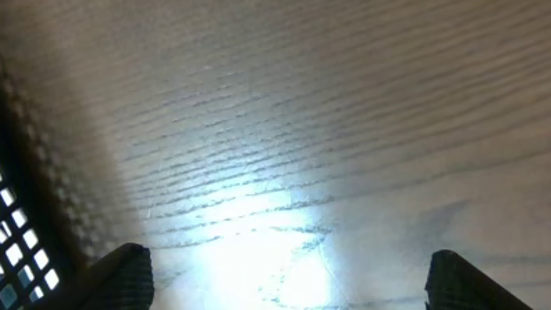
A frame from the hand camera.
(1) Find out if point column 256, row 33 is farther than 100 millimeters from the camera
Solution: yes
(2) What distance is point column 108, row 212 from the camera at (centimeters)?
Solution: 25.1
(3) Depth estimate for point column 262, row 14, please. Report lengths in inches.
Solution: 8.3
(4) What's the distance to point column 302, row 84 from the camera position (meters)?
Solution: 0.220
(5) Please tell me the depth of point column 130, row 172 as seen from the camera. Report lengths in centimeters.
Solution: 24.2
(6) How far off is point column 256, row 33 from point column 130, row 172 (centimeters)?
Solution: 10.1
